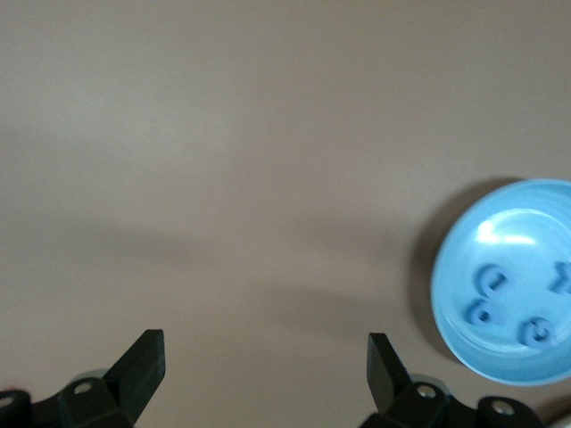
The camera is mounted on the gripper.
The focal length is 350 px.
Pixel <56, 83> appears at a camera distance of 30.0 cm.
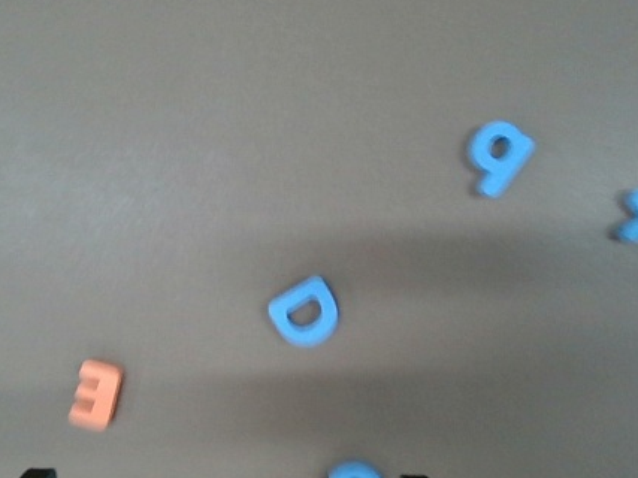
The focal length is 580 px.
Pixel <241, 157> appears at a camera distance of 29.2 cm.
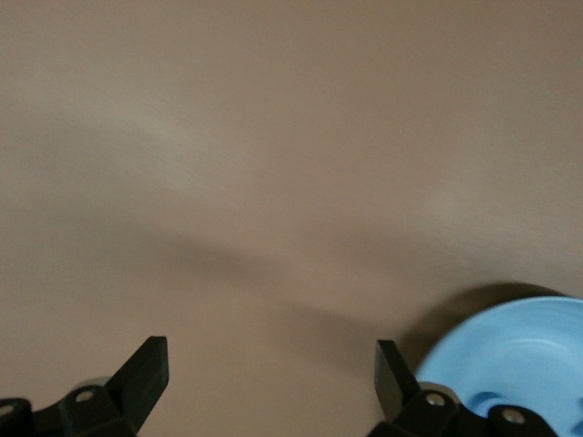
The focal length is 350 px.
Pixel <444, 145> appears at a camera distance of 25.6 cm.
